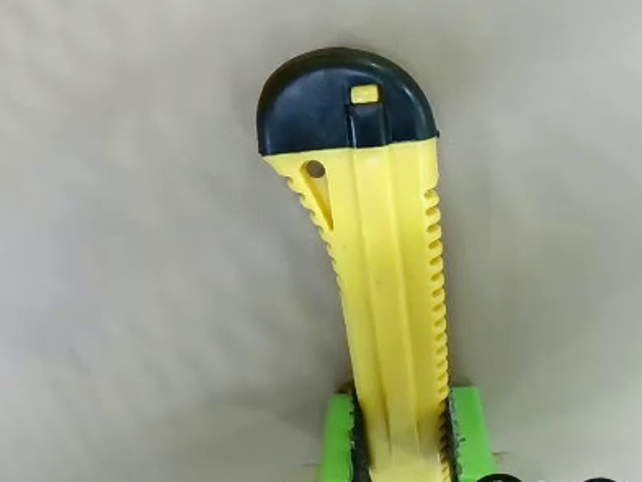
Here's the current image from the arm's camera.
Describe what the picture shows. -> A yellow utility knife with a black end cap sits between two green gripper fingers against a plain greyish background.
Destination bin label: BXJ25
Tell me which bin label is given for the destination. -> The destination bin label is BXJ25.
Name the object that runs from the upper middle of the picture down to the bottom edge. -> A yellow and black utility knife
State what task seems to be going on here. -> Gripping a utility knife
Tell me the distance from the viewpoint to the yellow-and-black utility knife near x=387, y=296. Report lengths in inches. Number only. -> 4.9
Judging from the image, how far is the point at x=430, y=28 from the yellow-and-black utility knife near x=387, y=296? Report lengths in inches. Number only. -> 2.3
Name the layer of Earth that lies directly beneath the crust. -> The mantle
